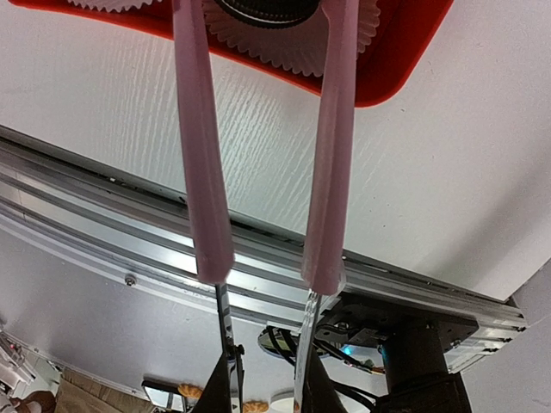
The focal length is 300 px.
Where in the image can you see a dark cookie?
(266, 9)

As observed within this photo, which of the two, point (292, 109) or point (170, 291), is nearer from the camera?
point (292, 109)

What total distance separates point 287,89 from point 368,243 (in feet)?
0.438

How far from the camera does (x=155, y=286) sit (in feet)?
0.806

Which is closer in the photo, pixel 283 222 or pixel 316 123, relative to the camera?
pixel 316 123

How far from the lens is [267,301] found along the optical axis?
0.254 m

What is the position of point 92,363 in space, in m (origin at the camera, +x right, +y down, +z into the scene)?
(-0.328, 0.291, 0.430)

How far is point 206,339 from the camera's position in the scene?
0.995ft

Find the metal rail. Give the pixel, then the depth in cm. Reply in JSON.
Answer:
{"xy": [103, 197], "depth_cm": 20.1}

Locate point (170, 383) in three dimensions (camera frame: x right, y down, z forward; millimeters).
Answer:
(-167, 299, 423)

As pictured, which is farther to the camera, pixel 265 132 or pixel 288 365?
pixel 288 365

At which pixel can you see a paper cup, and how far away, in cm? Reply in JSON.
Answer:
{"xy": [294, 46], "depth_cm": 11.7}

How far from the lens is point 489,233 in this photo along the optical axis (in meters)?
0.210

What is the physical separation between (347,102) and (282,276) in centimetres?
18.6

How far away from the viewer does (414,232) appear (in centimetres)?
21.4

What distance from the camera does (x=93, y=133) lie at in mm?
175

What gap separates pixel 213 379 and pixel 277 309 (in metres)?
0.196

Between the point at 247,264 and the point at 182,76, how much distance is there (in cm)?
18.1

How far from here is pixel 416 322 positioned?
0.250 m

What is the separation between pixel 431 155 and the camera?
0.173m
